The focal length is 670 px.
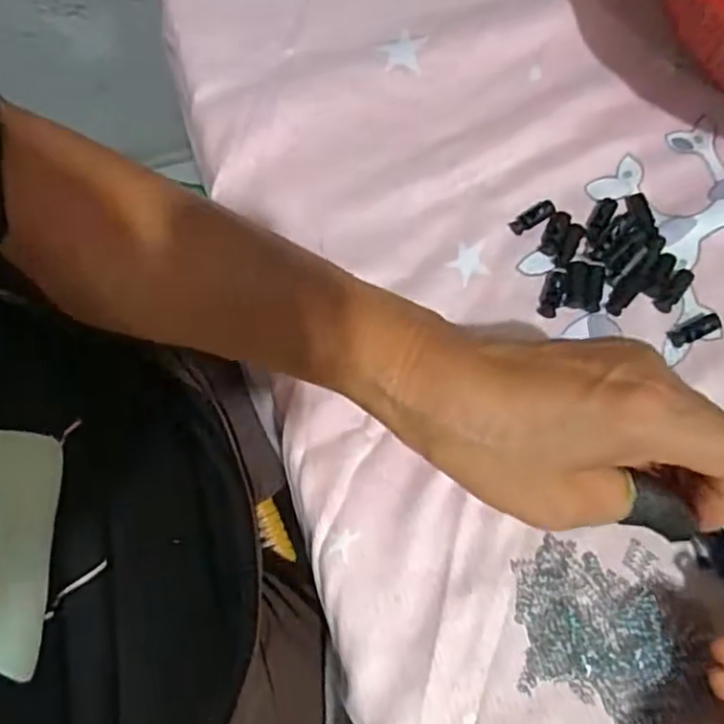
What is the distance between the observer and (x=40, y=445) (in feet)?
0.777

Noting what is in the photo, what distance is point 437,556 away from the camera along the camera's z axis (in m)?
0.307

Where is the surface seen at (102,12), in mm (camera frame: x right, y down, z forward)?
(-289, -390, 745)

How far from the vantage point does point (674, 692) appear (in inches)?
11.18

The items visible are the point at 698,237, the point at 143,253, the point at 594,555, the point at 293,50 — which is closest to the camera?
the point at 143,253

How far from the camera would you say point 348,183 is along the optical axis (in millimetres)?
374

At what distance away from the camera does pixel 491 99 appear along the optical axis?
0.386 metres

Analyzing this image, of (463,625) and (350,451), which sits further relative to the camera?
(350,451)

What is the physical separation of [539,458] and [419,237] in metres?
0.170

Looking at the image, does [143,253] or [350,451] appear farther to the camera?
[350,451]

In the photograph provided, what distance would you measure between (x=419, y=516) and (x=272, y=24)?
31.2cm

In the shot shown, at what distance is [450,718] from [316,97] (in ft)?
1.084

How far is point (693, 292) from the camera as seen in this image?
0.343 m

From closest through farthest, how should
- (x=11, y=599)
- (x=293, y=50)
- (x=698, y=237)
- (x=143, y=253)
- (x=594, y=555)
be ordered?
1. (x=11, y=599)
2. (x=143, y=253)
3. (x=594, y=555)
4. (x=698, y=237)
5. (x=293, y=50)

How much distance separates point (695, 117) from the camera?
0.380 metres

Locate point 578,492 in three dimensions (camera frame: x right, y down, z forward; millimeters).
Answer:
(77, 46, 236)

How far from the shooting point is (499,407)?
23.4 centimetres

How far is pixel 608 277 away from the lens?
0.346 meters

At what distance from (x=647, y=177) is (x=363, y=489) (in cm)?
23.2

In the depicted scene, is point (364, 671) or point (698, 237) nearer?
point (364, 671)

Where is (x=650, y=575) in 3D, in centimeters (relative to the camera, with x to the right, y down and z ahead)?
(13.0, 9.6, 30.1)

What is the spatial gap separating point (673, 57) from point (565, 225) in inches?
5.37

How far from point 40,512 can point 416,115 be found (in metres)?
0.284
